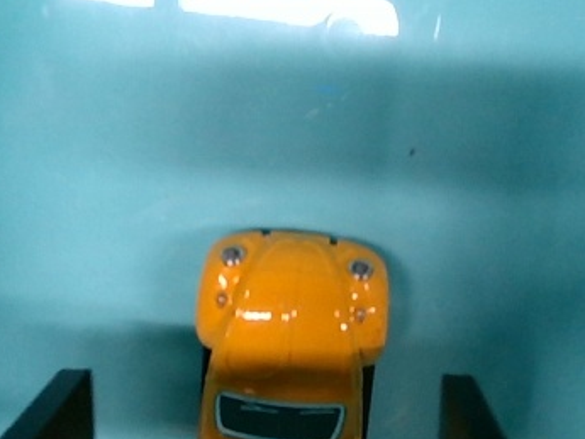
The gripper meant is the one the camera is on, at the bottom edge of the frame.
[request] how much distance between gripper fingers and the car at pixel (290, 316)
[reply] approx. 30 millimetres
[request] What is the two-direction offset between the gripper axis and the turquoise bin at pixel (494, 19)?
[reply] right by 58 millimetres; up by 100 millimetres
[request] Robot, how far forward along the approach axis is the turquoise bin at pixel (494, 19) from your fingertips?
[reply] approx. 12 millimetres
